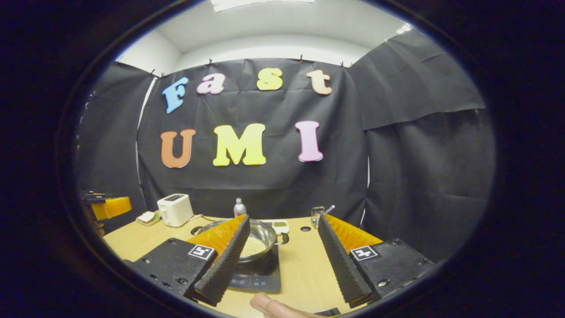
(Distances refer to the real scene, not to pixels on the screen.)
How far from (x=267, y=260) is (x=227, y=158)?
2.424 ft

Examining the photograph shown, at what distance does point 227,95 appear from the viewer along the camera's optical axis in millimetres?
908

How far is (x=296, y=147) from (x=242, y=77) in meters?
0.81

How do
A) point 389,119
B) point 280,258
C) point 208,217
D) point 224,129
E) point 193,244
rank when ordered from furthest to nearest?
point 224,129
point 208,217
point 389,119
point 280,258
point 193,244

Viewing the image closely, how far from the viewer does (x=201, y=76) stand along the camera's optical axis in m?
0.88

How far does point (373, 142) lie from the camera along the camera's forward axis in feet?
2.75

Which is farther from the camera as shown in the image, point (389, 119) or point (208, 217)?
point (208, 217)

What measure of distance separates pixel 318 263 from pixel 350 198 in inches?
26.17

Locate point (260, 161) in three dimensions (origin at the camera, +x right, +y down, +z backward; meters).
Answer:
(-0.149, -0.006, -0.905)

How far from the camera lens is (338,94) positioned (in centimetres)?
93.9

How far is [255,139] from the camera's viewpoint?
91.8 centimetres

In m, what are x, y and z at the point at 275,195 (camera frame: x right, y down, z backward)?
(-0.055, 0.242, -0.887)

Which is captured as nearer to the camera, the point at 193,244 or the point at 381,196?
the point at 193,244

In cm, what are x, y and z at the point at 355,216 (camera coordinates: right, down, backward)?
(54.0, 45.8, -89.2)

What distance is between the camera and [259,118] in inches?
36.86

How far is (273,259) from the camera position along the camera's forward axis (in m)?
0.35

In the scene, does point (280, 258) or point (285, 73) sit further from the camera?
point (285, 73)

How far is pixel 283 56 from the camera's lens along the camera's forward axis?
3.294 feet

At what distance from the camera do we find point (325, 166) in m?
0.92

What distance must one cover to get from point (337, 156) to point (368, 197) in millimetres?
423

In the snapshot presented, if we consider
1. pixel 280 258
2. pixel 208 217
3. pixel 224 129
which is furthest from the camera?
pixel 224 129

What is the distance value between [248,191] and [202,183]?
1.097ft

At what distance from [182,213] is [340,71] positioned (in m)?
1.74
